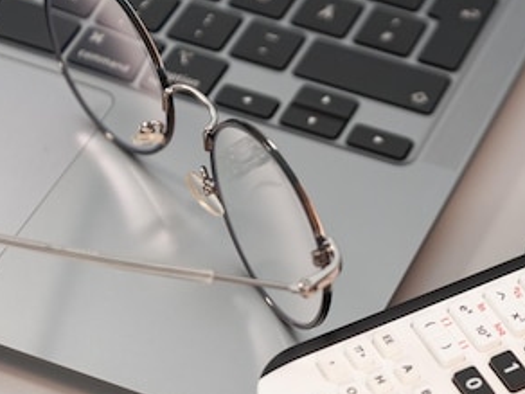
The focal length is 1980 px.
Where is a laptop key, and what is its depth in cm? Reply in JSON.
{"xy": [373, 76], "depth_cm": 52.4}
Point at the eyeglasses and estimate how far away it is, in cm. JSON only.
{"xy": [144, 130], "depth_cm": 50.8}
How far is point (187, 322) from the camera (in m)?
0.478
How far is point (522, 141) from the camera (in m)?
0.534
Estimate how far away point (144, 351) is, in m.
0.473
